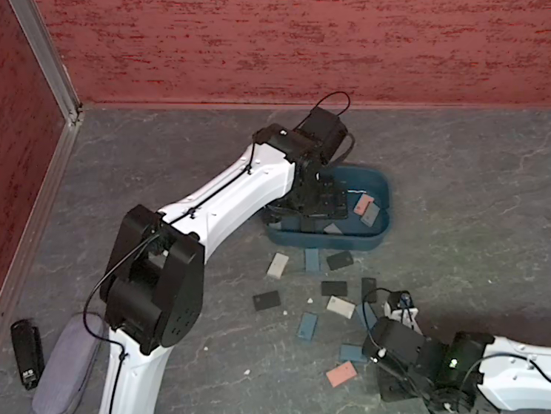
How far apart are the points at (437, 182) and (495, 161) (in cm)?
14.4
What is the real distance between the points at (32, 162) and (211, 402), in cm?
62.4
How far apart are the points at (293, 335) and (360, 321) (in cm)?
11.5
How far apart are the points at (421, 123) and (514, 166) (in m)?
0.217
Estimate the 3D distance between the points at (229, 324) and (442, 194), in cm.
49.3
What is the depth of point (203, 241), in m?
0.544
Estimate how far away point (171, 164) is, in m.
1.134
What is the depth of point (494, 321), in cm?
92.1
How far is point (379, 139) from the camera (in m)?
1.183
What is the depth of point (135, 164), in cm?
113.5
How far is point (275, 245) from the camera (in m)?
1.006
